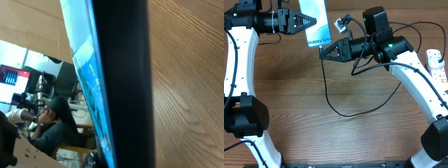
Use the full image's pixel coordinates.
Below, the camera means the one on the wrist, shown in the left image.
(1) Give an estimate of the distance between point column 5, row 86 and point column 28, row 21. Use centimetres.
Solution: 241.7 cm
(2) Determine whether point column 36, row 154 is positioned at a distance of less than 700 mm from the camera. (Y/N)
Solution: Y
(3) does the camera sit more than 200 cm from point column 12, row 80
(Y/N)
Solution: Y
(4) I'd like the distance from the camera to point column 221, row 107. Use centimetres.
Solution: 40.5 cm
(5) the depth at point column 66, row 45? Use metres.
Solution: 0.813 m
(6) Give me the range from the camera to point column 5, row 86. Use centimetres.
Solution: 289.6 cm
